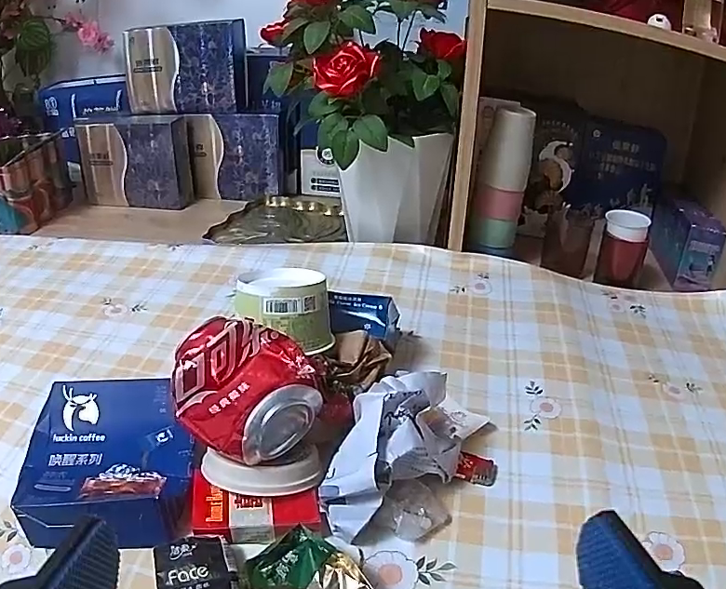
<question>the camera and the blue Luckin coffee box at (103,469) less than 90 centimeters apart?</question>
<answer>yes</answer>
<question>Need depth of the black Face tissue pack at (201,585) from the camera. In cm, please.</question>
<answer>31.1 centimeters.</answer>
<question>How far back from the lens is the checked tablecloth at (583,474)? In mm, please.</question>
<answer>Its depth is about 433 millimeters.</answer>
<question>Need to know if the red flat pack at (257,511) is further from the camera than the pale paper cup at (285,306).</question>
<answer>no</answer>
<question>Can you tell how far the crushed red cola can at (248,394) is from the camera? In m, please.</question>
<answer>The depth is 0.372 meters.</answer>
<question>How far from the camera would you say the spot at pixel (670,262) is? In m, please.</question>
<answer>0.812 meters from the camera.</answer>
